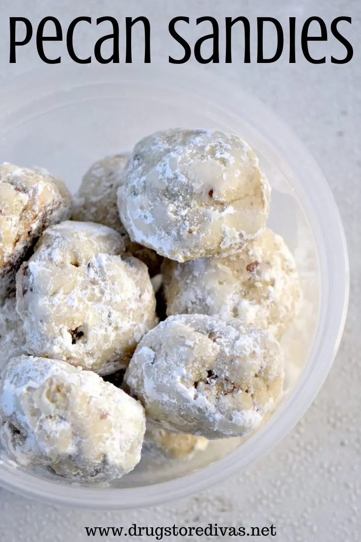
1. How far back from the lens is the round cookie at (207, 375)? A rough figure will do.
21 centimetres
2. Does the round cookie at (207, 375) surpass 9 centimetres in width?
Nope
